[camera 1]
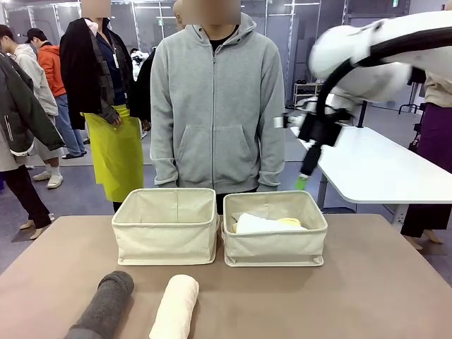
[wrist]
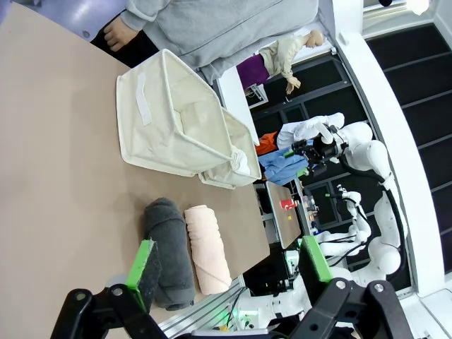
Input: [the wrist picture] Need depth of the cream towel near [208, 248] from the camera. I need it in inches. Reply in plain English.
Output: Around 22.5 inches.
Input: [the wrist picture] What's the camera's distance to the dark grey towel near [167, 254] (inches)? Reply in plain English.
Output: It's roughly 16.8 inches from the lens.
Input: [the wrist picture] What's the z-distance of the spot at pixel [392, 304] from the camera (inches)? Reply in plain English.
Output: 3.0 inches from the camera.
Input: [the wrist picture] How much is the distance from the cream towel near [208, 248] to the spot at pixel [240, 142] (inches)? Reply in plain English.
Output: 21.6 inches or so.
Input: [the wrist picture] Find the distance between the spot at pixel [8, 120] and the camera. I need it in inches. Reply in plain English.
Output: Close to 10.3 inches.
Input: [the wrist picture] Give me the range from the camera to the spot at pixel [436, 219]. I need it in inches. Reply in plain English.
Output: The spot at pixel [436, 219] sits about 114.1 inches away.
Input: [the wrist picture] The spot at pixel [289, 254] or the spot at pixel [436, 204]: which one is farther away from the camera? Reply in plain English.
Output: Farther: the spot at pixel [436, 204]
